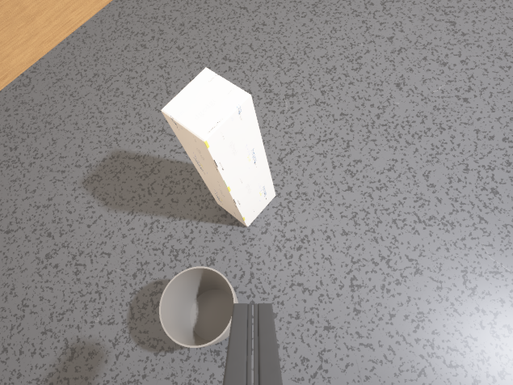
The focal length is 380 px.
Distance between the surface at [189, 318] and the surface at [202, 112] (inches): 6 inches
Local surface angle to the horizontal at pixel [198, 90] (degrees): 0 degrees
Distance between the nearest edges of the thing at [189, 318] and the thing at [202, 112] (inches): 2 inches
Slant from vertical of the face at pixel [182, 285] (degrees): 7 degrees
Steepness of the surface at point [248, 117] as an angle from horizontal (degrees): 90 degrees
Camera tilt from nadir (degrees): 26 degrees
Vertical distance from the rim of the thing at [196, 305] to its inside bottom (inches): 2 inches
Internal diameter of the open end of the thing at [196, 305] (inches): 2 inches
